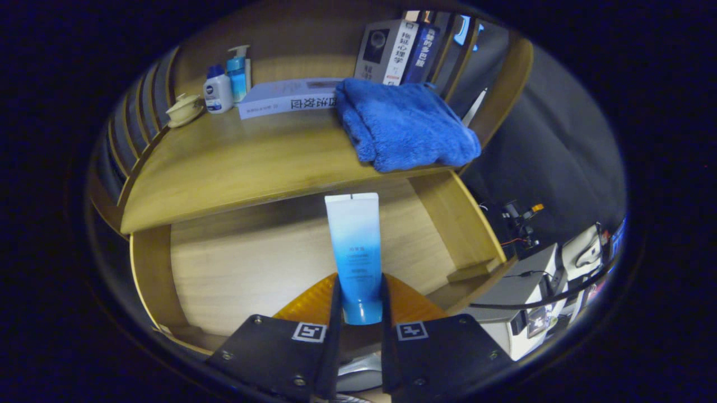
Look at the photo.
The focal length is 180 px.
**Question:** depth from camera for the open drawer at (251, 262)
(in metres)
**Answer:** The camera is 0.218 metres from the open drawer at (251, 262).

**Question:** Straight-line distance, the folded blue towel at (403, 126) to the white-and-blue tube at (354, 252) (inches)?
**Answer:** Somewhere around 5.7 inches.

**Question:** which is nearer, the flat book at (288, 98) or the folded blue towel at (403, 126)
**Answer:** The folded blue towel, I think.

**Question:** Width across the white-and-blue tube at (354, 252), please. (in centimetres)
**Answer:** Roughly 3.3 centimetres.

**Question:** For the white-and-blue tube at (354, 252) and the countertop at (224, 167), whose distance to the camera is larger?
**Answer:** My answer is the countertop.

